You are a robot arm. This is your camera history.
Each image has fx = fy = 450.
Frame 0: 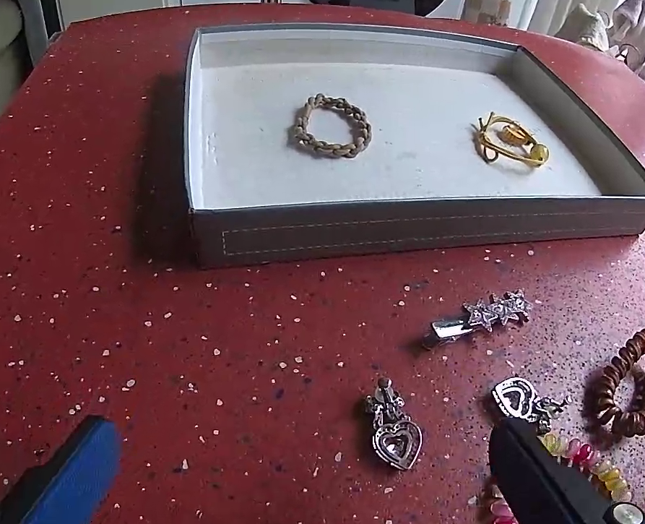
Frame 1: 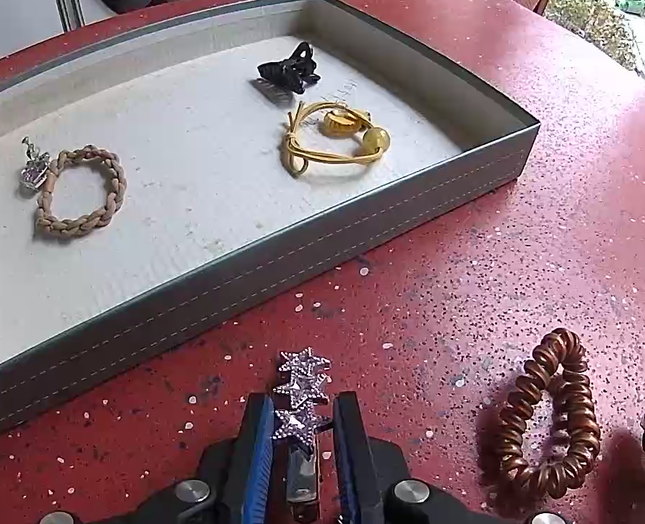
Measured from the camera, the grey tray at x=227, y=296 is 5.8 inches away.
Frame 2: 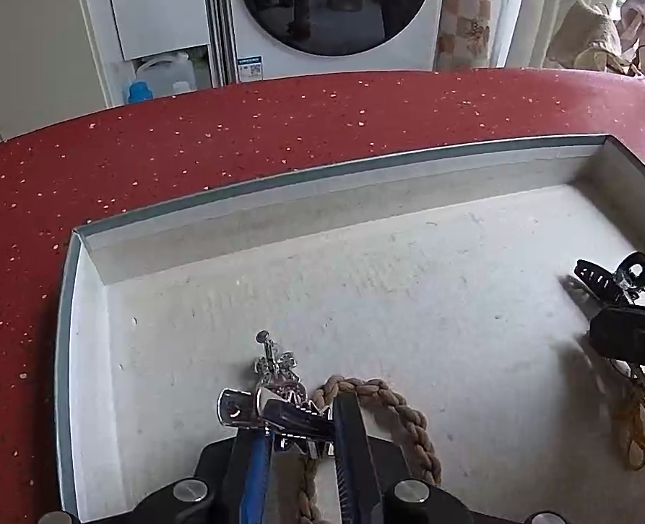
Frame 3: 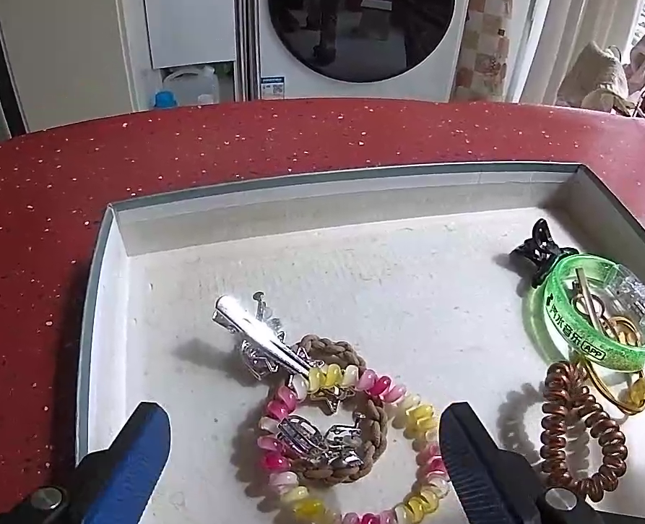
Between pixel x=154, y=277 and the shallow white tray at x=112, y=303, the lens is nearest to the shallow white tray at x=112, y=303.
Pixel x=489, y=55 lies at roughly 48.1 inches from the camera.
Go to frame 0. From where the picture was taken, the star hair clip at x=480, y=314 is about 7.4 inches away.
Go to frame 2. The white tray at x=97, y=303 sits 6.6 inches from the camera.
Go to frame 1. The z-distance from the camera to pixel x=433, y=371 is 6.0 inches.
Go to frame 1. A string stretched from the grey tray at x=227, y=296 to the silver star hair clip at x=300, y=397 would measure 1.6 inches.
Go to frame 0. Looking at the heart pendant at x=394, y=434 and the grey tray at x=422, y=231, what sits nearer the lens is the heart pendant.
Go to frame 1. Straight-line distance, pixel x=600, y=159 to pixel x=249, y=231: 9.1 inches.
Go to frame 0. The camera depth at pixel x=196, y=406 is 6.3 inches.
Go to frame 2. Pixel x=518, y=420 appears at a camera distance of 5.7 inches.
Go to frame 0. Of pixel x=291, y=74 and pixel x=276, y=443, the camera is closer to pixel x=276, y=443.
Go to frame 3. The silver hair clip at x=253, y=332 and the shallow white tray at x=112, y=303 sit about 2.7 inches from each other.
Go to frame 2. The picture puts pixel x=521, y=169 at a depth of 8.6 inches.
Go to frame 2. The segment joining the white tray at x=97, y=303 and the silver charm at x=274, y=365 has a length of 3.2 inches.
